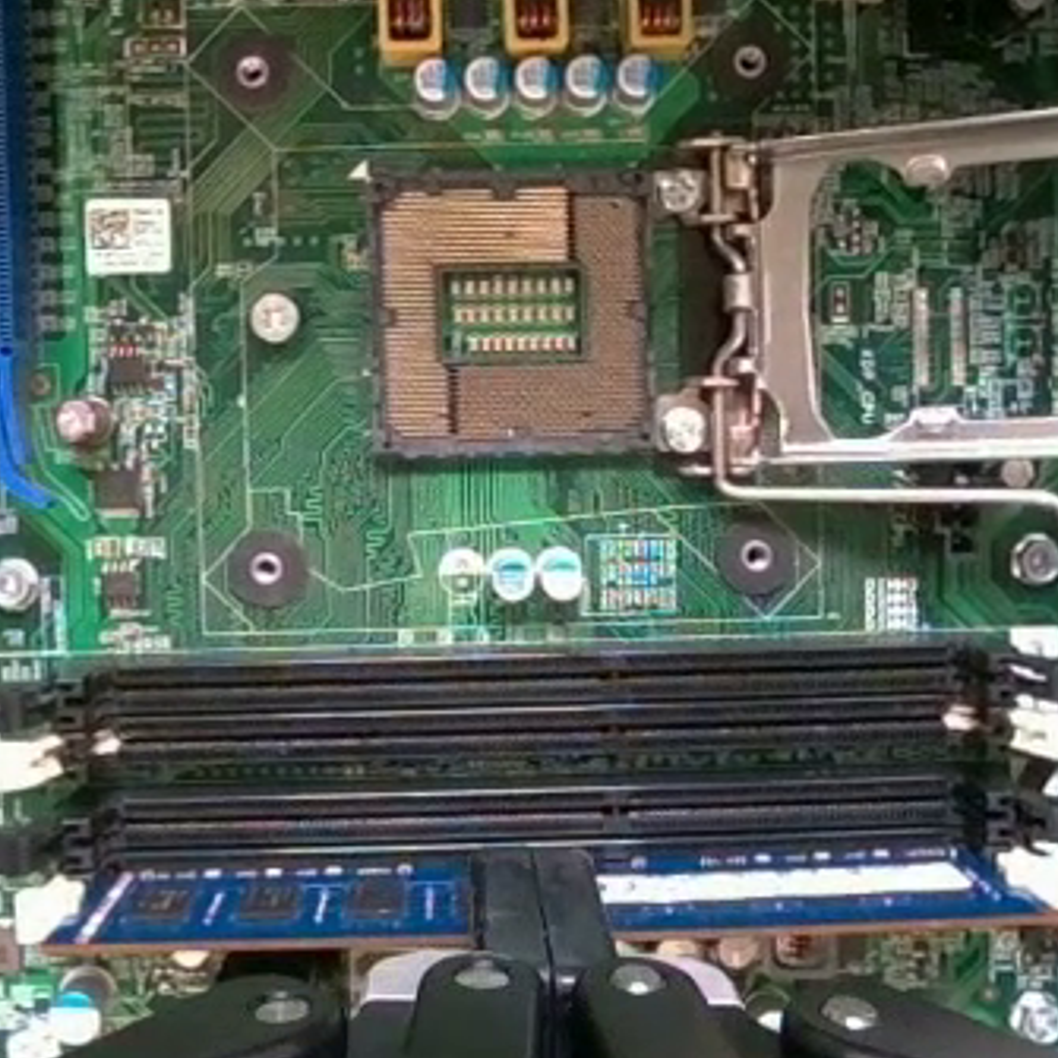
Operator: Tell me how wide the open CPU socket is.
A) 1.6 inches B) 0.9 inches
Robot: A)
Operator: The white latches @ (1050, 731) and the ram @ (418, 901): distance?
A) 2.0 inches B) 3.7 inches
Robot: B)
